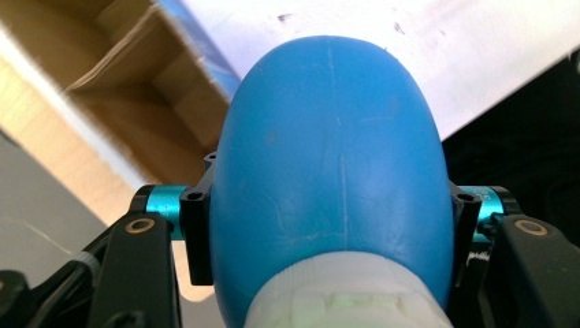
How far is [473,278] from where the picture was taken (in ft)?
0.27

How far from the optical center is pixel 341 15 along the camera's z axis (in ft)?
1.20

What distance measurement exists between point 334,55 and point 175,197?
0.06 meters

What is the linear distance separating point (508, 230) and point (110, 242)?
93mm

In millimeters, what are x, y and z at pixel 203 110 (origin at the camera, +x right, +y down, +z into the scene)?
(-110, -69, 382)

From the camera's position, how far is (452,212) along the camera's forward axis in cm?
7.8

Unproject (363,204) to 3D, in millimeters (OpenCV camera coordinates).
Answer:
(17, 9, 66)

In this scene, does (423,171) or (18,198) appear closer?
(423,171)

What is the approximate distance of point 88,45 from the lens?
29.7 centimetres

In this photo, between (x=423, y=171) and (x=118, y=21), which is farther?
(x=118, y=21)

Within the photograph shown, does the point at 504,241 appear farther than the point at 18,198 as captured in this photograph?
No

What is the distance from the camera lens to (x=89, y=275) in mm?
67

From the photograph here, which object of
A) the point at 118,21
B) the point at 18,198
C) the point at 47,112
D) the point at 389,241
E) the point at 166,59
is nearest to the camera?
the point at 389,241

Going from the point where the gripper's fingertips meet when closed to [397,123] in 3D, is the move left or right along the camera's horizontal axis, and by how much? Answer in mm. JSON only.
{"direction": "right", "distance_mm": 17}

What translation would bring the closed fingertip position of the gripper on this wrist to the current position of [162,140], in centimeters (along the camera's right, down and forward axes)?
(-14.1, -3.1, 19.3)

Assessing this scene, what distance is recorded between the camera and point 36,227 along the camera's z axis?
3.071 feet

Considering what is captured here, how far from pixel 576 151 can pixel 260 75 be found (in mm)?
540

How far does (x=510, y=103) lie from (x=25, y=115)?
0.67 meters

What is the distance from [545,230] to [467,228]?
1.7cm

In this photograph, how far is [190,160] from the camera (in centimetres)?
33.2

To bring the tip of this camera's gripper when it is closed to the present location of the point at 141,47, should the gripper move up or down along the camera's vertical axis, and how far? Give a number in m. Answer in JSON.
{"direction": "up", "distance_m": 0.104}

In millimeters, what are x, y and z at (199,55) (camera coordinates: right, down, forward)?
(-68, -82, 223)

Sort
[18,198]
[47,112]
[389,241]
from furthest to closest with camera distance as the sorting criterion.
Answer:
[18,198] → [47,112] → [389,241]

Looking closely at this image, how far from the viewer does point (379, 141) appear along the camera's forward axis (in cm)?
7.2

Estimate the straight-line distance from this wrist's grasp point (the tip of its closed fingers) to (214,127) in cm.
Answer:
30.2

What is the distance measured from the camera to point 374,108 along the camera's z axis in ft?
0.25

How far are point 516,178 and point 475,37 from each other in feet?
0.72
